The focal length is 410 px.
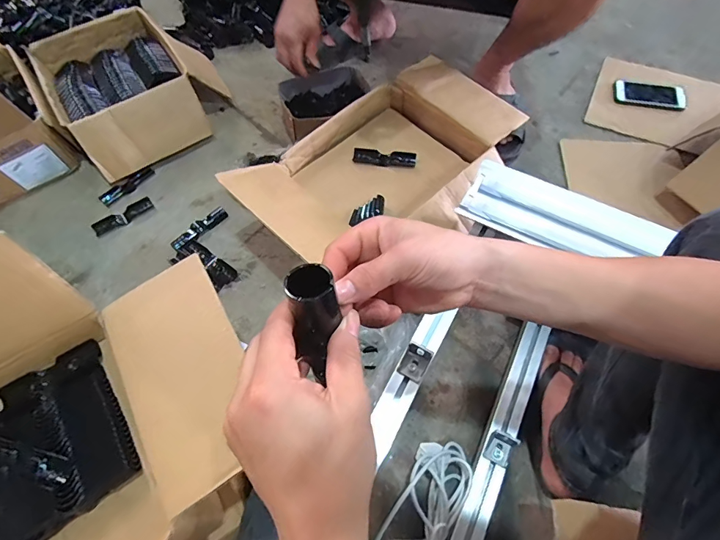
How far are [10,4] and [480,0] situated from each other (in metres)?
1.33

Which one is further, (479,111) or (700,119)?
(700,119)

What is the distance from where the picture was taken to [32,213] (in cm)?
92.1

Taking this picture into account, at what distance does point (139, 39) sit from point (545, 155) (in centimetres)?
109.4

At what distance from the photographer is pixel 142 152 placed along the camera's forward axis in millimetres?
945

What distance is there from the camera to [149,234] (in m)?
0.89

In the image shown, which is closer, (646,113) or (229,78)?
(646,113)

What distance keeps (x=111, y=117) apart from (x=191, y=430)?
2.533 feet

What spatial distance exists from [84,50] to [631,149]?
4.564 ft

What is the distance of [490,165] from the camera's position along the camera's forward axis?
0.67 m

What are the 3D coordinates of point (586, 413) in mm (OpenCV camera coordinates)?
(290, 183, 525)

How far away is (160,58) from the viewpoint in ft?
3.50

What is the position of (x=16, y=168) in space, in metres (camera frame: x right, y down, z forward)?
(-0.747, -0.221, 0.891)

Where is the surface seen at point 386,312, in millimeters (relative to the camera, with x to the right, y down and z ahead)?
(19, 30, 297)

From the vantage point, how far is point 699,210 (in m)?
0.82

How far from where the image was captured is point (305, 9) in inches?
31.87

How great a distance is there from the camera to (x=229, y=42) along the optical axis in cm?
121.6

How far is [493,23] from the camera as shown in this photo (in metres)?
1.15

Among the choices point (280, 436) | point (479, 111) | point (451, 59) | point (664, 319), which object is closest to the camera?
point (280, 436)

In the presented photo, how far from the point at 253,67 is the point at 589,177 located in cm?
93.5

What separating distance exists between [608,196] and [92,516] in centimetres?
106.0

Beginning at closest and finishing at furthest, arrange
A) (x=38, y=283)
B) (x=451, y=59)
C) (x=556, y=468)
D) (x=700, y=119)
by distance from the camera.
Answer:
(x=38, y=283)
(x=556, y=468)
(x=700, y=119)
(x=451, y=59)

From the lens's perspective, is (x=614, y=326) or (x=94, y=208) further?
(x=94, y=208)
